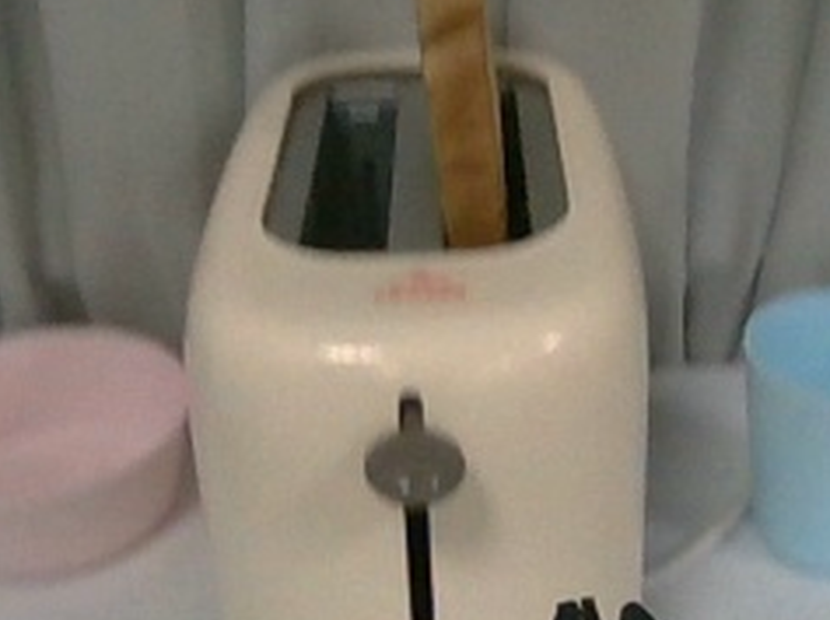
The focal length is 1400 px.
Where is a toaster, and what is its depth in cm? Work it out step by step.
Position in the image: (418, 415)
Opposite edges: (194, 416), (646, 416)
Apparent size = 646 - 194 = 452 px
Real size ≈ 12.1 cm
Depth = focal length · real size / apparent size = 1400 · 12.1 / 452 = 37.5 cm
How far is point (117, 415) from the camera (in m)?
0.57
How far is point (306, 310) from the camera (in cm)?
35.9
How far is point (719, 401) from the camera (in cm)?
59.0
